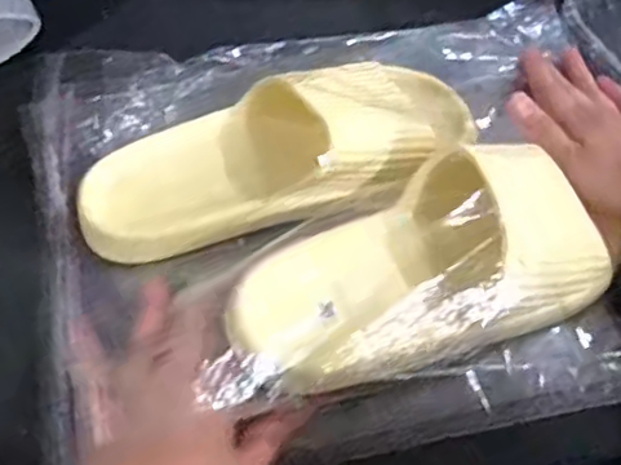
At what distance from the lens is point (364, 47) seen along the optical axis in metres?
0.554

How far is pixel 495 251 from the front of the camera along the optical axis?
39.2cm

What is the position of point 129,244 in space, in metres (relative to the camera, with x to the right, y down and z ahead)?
(-0.106, 0.007, 0.458)

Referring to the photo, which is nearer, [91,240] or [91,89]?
[91,240]

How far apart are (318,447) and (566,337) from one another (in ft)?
0.507

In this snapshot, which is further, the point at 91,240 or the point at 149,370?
the point at 91,240

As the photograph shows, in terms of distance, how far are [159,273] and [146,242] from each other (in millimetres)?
20

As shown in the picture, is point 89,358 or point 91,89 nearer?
point 89,358

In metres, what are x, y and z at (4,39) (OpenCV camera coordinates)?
(-0.209, -0.133, 0.540)

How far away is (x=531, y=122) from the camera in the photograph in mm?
469

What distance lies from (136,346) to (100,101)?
18.8 cm

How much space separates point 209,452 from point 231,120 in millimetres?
212

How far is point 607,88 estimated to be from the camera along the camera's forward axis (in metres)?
0.525

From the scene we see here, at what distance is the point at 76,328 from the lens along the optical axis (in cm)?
43.5

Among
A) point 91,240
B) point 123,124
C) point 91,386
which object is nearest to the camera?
point 91,386

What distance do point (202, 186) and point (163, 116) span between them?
7.2 centimetres

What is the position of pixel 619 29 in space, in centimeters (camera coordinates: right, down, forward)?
(23.9, -15.8, 57.6)

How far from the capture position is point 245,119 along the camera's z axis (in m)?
0.482

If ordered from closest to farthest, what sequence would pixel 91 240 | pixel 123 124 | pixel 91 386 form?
1. pixel 91 386
2. pixel 91 240
3. pixel 123 124

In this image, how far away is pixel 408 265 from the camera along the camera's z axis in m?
0.428

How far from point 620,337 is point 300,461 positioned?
19.5 centimetres

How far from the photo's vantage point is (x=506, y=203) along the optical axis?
1.332 ft

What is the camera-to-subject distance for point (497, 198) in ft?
1.327
